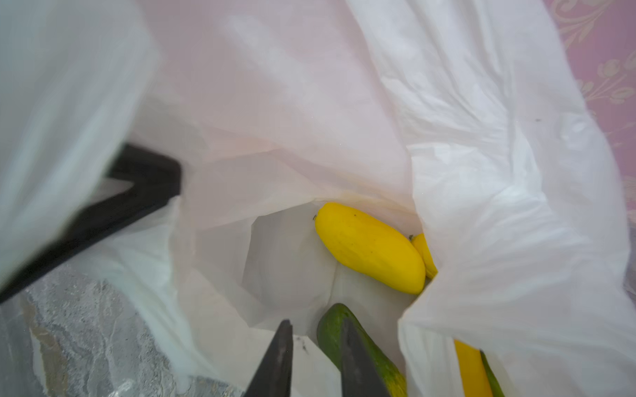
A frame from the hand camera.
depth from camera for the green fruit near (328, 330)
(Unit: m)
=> around 0.202 m
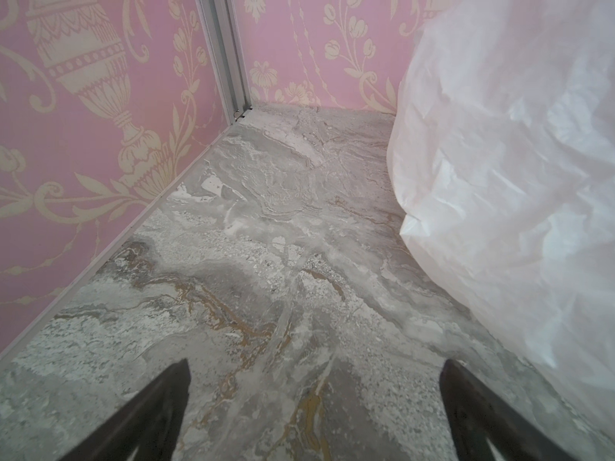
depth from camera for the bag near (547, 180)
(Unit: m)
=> around 0.107 m
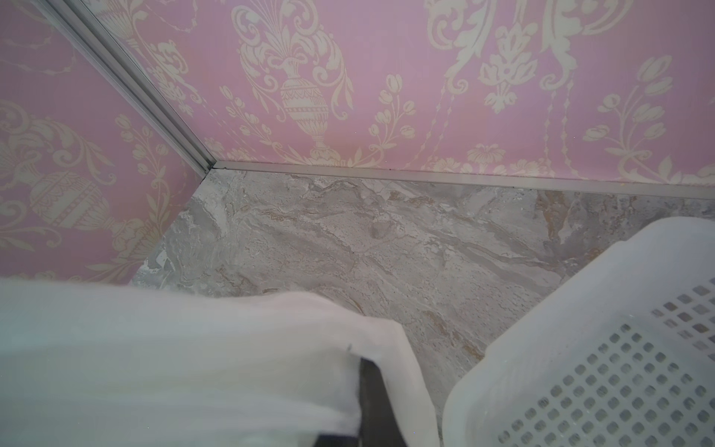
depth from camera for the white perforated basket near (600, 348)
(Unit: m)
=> around 0.248 m
